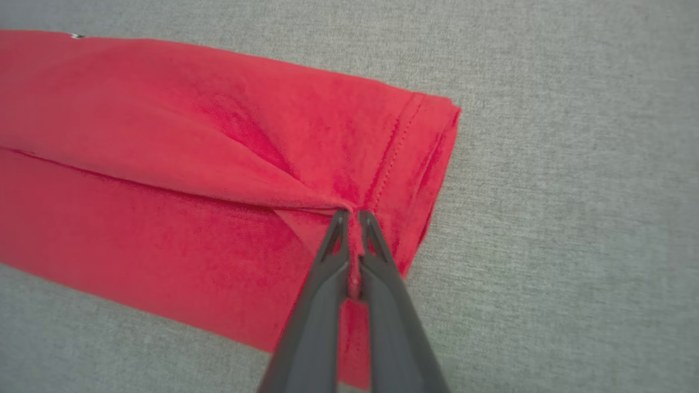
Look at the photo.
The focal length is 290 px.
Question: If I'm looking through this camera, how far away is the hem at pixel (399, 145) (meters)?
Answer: Roughly 0.116m

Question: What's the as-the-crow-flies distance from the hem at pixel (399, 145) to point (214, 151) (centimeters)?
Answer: Roughly 8.4cm

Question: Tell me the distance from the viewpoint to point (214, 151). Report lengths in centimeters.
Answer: Roughly 13.1cm

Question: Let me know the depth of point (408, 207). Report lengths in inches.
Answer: Roughly 4.6in

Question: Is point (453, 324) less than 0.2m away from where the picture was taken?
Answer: Yes

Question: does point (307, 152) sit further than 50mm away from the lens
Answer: Yes

